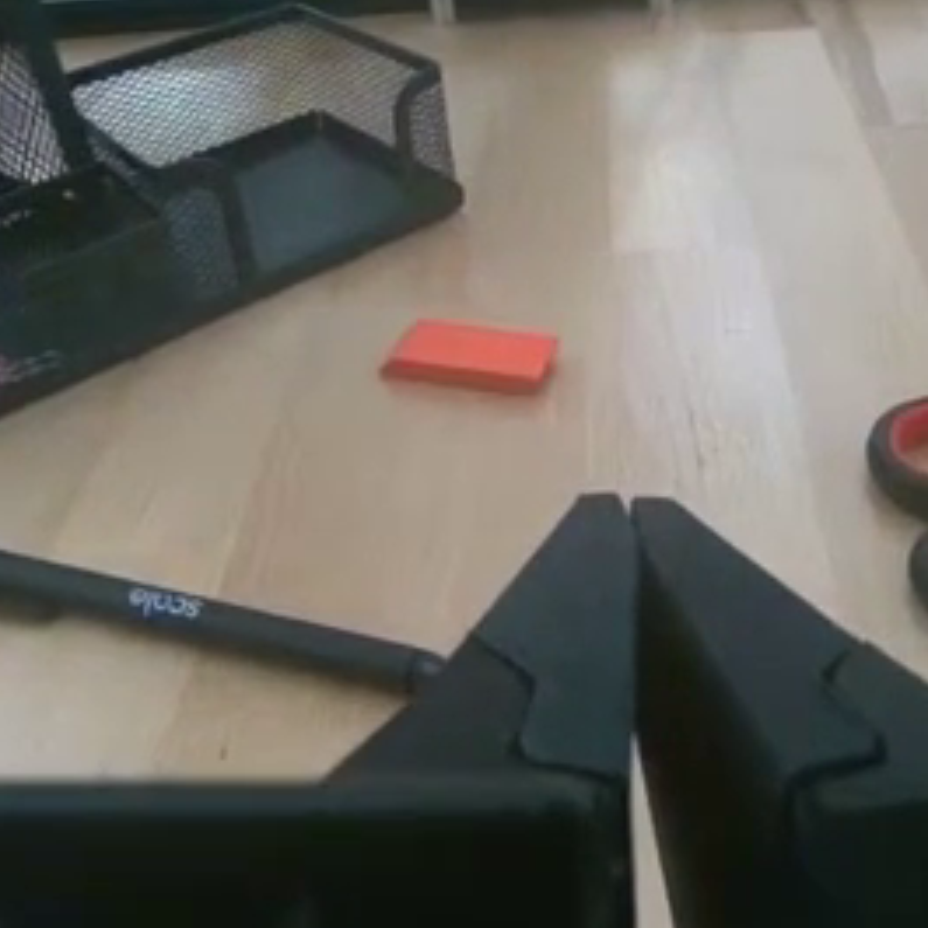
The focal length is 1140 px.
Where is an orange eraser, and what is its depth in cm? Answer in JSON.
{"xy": [478, 358], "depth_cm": 32.0}
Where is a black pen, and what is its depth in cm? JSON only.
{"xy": [12, 586], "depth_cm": 26.2}
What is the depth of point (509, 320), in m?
0.34
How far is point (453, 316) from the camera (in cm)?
35.0
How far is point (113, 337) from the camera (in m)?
0.34
